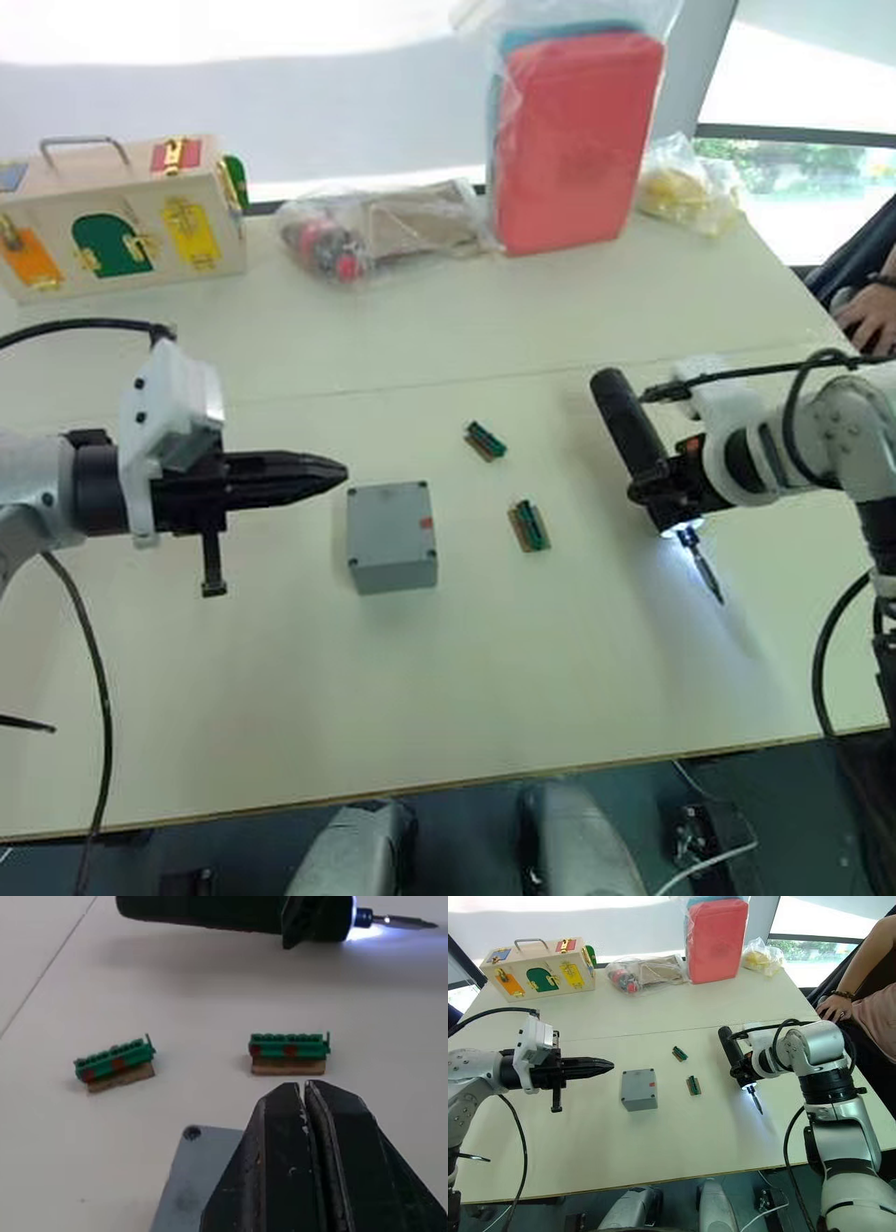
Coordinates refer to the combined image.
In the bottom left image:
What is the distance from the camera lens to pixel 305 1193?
0.064 meters

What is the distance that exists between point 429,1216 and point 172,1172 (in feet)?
0.508

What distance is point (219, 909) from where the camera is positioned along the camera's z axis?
0.355 meters

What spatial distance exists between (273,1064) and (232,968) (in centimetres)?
10.0

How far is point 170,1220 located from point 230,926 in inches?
9.16

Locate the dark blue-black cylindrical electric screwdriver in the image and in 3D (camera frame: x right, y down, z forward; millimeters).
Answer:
(225, 903), at (2, -112, 353)

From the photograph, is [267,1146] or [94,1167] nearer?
[267,1146]

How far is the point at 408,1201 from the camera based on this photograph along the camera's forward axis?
2.52 inches

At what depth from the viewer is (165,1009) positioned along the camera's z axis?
1.154 feet

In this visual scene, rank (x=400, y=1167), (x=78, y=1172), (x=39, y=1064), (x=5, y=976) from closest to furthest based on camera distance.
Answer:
(x=400, y=1167)
(x=78, y=1172)
(x=39, y=1064)
(x=5, y=976)

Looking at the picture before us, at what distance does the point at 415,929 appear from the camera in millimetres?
385

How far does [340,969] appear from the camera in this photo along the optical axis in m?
0.361

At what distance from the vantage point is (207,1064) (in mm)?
317

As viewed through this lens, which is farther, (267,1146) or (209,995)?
(209,995)

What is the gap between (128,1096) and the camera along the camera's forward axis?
308 mm

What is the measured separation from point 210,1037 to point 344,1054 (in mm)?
86

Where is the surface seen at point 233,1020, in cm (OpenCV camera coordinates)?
(0.7, -2.9, 33.8)

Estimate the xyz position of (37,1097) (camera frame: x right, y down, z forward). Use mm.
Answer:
(-112, 20, 315)
